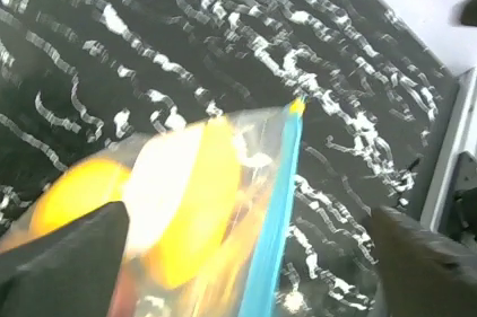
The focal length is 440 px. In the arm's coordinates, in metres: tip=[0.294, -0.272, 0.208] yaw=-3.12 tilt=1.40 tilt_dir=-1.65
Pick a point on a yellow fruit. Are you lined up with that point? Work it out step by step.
Yellow fruit: at (93, 183)
Going straight down, the gripper lands at: (105, 311)
Offset right in the picture ≈ -0.036 m
Offset up in the picture ≈ 0.054 m
Picture right, in the arm's axes = (cos(yaw), sin(yaw)) = (cos(-3.12), sin(-3.12)) = (-1.000, -0.022)
Picture up, in the arm's axes = (-sin(yaw), cos(yaw)) = (0.022, -1.000)
Move = offset right × picture right + offset up × picture up = -0.036 × (-1.000, -0.022) + 0.054 × (0.022, -1.000) = (0.037, -0.053) m
Goal = tip + move = (0.294, -0.272) + (0.037, -0.053) = (0.331, -0.325) m
Length of the move = √(0.037² + (-0.053)²) = 0.065 m
Lined up (within 0.02 m)? 0.065 ≥ 0.02, so no
